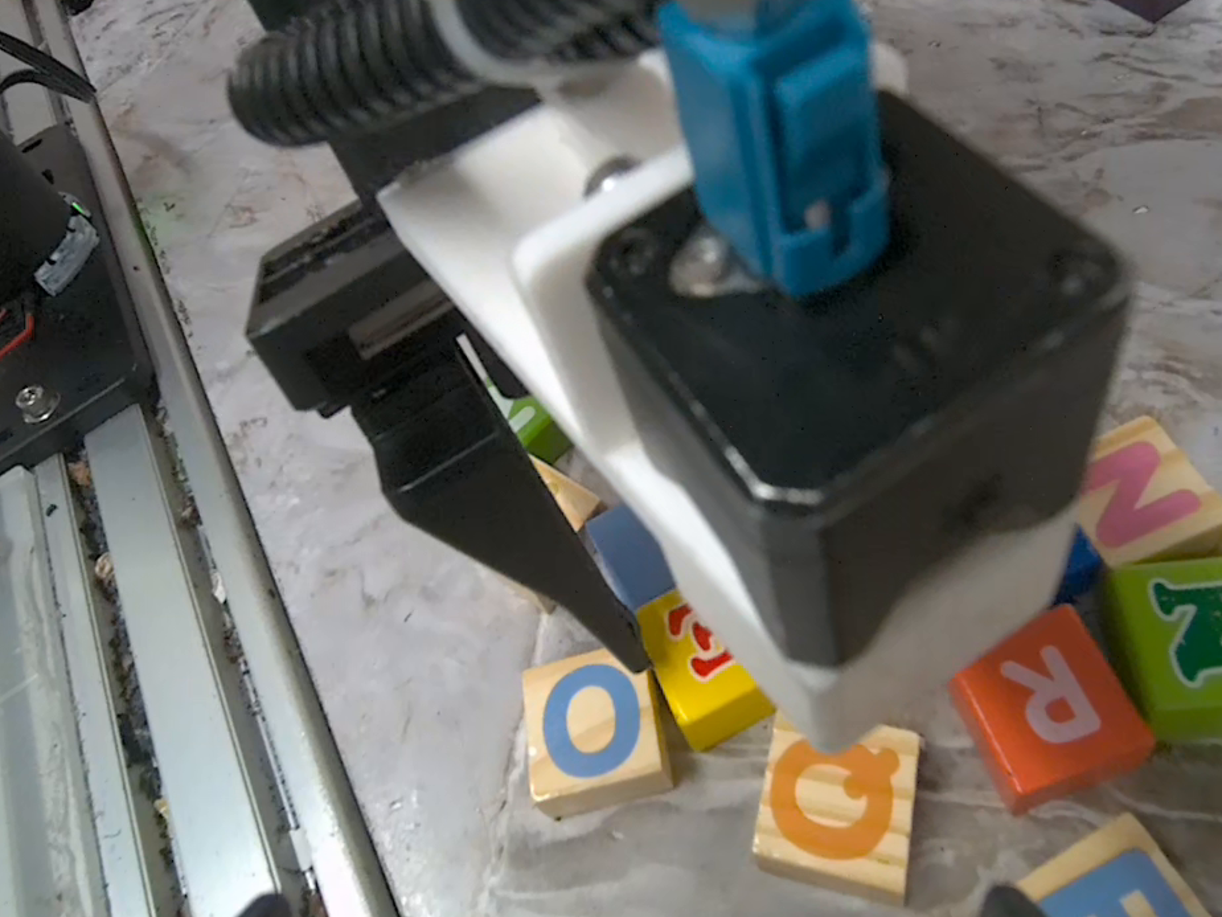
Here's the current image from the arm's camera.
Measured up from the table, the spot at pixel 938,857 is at 0.0 cm.
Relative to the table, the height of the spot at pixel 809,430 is 15.6 cm.
